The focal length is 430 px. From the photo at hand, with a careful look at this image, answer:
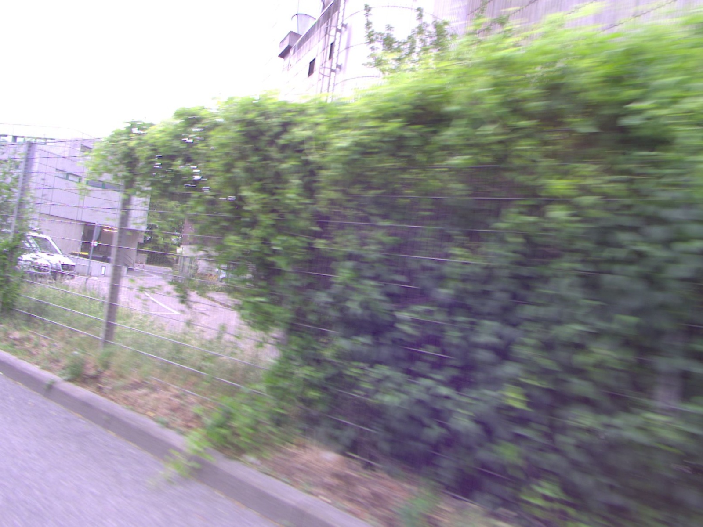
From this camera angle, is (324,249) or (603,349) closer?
(603,349)

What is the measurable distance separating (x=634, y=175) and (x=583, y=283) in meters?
0.62

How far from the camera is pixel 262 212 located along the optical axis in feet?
11.8

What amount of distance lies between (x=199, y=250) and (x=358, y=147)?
6.07 ft

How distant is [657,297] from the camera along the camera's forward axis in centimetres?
204

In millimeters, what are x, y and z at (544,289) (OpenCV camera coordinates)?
(1131, 144, 2500)

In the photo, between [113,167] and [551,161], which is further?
[113,167]

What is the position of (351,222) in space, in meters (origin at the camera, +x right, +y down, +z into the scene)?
(0.00, -0.30, 3.33)

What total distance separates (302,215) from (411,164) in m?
0.89

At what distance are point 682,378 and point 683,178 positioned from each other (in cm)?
94

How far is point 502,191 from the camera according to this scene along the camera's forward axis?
2.66m

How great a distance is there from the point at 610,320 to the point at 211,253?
3253 millimetres

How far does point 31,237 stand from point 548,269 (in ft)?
21.1

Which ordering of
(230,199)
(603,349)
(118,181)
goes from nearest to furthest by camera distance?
(603,349)
(230,199)
(118,181)

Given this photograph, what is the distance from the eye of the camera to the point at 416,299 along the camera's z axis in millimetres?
3054

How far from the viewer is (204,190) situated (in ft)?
13.1

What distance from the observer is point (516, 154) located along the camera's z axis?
8.53ft

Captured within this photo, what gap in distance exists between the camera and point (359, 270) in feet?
10.2

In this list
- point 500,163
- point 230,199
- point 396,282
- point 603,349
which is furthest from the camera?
point 230,199

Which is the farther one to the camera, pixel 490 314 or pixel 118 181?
pixel 118 181

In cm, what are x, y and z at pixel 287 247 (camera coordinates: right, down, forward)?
(-51, -12, 347)

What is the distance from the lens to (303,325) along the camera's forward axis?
3388 mm

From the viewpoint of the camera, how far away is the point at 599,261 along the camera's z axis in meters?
2.31
